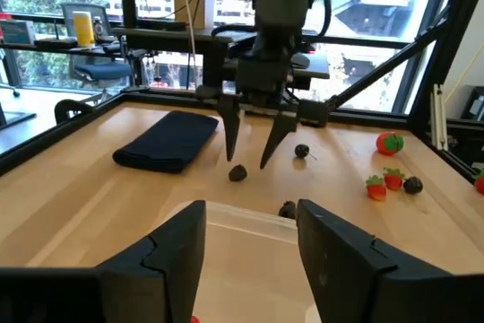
What is the depth value of the tiny dark berry at (302, 149) (m)? Answer in JSON.

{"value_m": 0.534}

If the hand keeps moving straight where it points, how far until the fingertips are level with the dark blue cloth at (165, 148) (m)? Answer in JSON.

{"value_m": 0.376}

The small dark stemmed fruit at (289, 209): still ahead of the fingertips after they advance 0.56m in the direction they face? Answer in JSON.

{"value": false}

To get my fingers lined up with the dark blue cloth at (165, 148), which way and how far do I move sideways (m)? Answer in JSON. Count right as positive.

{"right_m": -0.116}

how much do we shift the wrist sideways to center the fingers on the small dark stemmed fruit at (289, 209)
I need it in m. Answer in JSON. Count right as positive.

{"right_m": 0.067}

